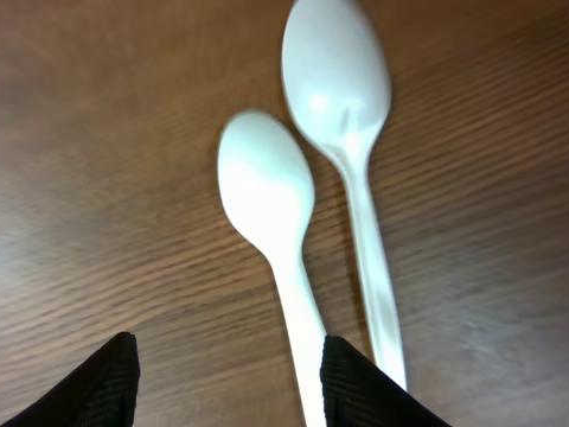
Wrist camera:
### what in-plane offset gets the end effector aligned with the white plastic spoon at pixel (x=264, y=176) in the wrist cam view
Answer in mm.
13 mm right and 24 mm up.

### In gripper-forward terms, how far away is the white plastic spoon at pixel (x=264, y=176) from the tips, in mm?
64 mm.

